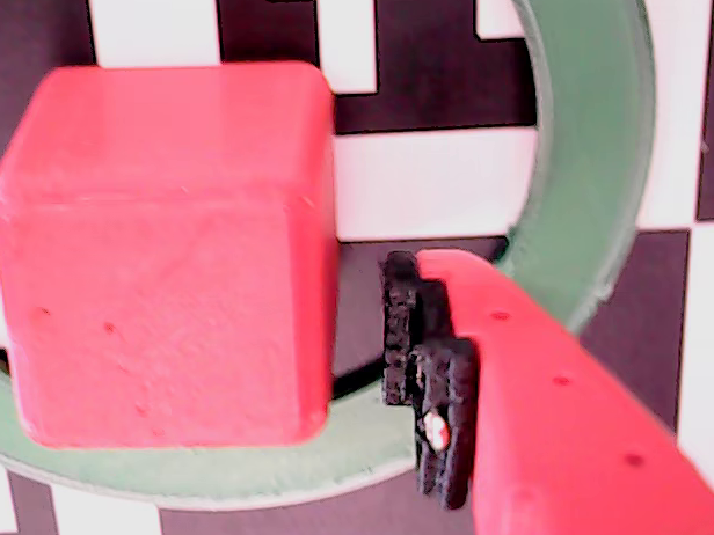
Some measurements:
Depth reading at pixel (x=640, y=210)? 2.9 inches.
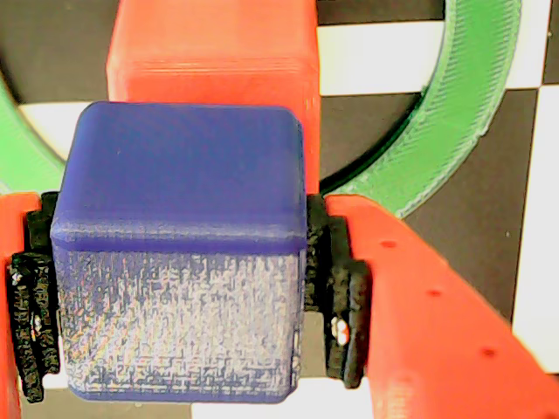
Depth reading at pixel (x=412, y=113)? 4.2 inches.
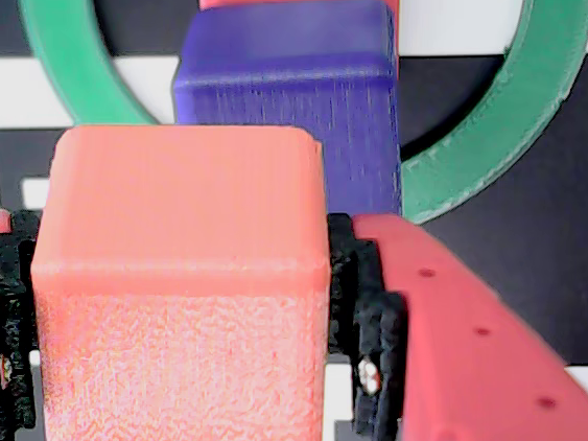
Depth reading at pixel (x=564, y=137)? 5.3 inches.
